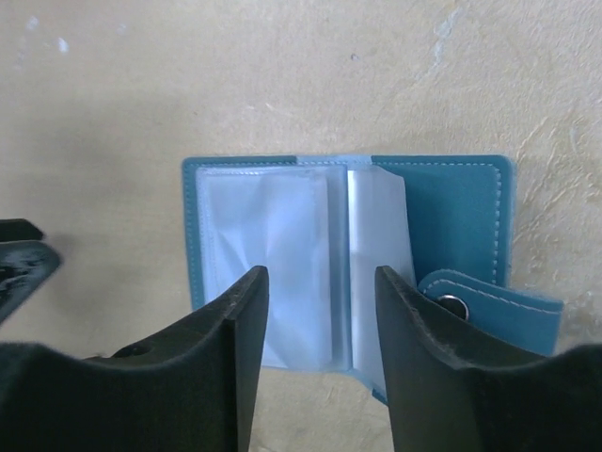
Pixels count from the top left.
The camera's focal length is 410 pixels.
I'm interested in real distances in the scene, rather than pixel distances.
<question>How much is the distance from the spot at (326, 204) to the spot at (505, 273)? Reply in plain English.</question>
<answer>That's roughly 78 mm.</answer>
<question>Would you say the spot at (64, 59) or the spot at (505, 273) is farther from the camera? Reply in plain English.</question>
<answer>The more distant is the spot at (64, 59).</answer>
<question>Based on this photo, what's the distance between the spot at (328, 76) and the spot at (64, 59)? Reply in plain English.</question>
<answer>It's about 142 mm.</answer>
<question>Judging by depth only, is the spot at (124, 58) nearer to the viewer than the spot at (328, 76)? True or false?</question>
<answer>false</answer>
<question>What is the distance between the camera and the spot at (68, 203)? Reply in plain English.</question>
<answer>Around 234 mm.</answer>
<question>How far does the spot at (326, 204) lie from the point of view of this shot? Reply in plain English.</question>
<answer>Its depth is about 164 mm.</answer>
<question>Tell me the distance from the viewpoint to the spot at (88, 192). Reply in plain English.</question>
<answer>The spot at (88, 192) sits about 228 mm away.</answer>
